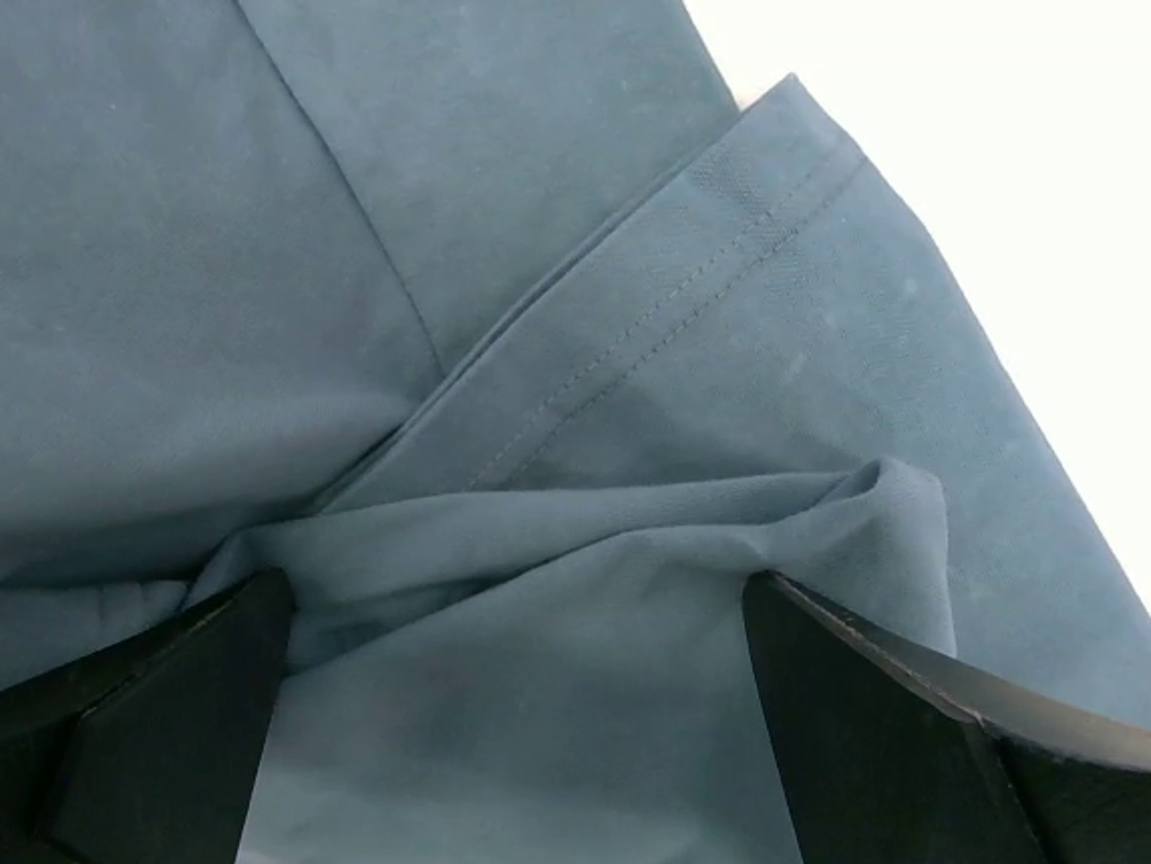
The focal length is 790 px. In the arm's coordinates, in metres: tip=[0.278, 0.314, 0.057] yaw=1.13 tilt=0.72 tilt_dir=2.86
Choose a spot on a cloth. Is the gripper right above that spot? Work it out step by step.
Cloth: pixel (518, 494)
Going straight down, the gripper lands at: (524, 575)
Offset right in the picture ≈ -0.002 m
Offset up in the picture ≈ 0.017 m
Picture right, in the arm's axes = (cos(yaw), sin(yaw)) = (cos(1.13), sin(1.13)) = (0.427, 0.904)
Picture up, in the arm's axes = (-sin(yaw), cos(yaw)) = (-0.904, 0.427)
Move = offset right × picture right + offset up × picture up = -0.002 × (0.427, 0.904) + 0.017 × (-0.904, 0.427) = (-0.016, 0.005) m
Goal = tip + move = (0.278, 0.314) + (-0.016, 0.005) = (0.262, 0.319) m
Distance to move = √((-0.016)² + 0.005²) = 0.017 m
Lined up (within 0.02 m)? 0.017 < 0.02, so yes
